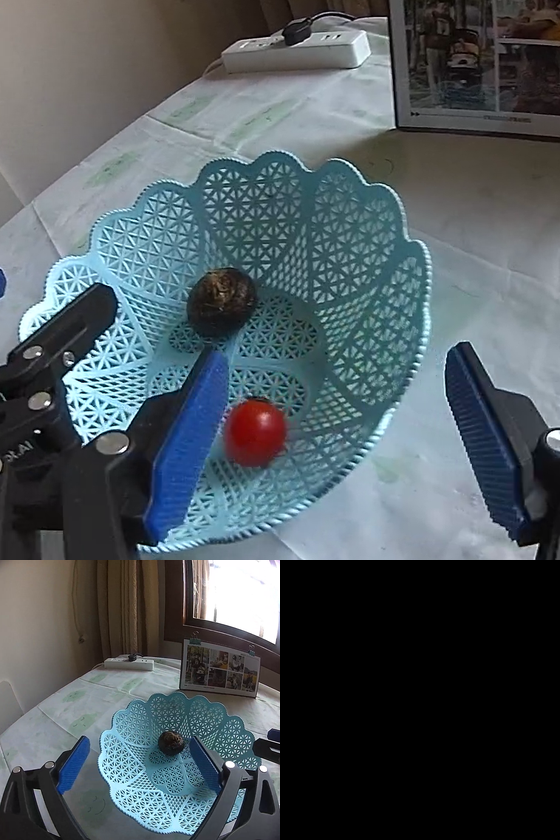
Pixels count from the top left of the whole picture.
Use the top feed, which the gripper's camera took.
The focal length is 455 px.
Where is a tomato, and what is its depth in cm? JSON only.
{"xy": [255, 431], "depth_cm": 17.6}
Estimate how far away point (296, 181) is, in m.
0.259
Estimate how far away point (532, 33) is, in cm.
27.8
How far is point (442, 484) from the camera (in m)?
0.163
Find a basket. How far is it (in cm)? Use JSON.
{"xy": [342, 222], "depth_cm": 24.3}
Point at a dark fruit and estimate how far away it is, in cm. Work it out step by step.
Location: (222, 301)
Opposite edges: (197, 280), (243, 326)
Apparent size = √((243 - 197)² + (326 - 280)²) = 65 px
Real size ≈ 3.5 cm
Distance = focal length × real size / apparent size = 455 × 3.5 / 65 = 24.5 cm
